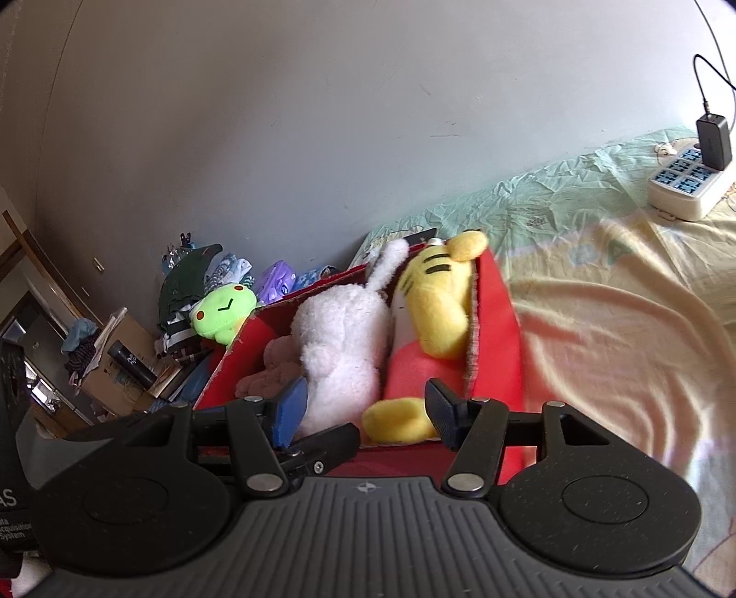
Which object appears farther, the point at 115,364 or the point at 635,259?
the point at 115,364

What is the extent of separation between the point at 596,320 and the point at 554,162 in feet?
1.339

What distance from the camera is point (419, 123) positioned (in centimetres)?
58.4

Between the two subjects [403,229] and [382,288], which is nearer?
[382,288]

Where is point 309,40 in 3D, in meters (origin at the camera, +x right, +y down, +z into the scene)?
(-0.115, -0.497, 0.514)

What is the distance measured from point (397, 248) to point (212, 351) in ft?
2.052

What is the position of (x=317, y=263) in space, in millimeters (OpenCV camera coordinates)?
(-139, -95, 910)

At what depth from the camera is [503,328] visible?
247 millimetres

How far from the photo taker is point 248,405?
0.093m

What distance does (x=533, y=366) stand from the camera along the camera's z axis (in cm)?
28.4

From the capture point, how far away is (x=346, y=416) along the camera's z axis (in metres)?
0.201

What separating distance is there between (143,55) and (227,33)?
0.303m

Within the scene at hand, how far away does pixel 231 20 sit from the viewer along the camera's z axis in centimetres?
49.9

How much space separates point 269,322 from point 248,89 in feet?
1.785

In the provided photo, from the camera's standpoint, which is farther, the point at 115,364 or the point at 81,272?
the point at 81,272

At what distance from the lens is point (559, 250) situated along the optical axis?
37.9cm

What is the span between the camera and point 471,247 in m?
0.223

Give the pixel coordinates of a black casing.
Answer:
(12, 502)
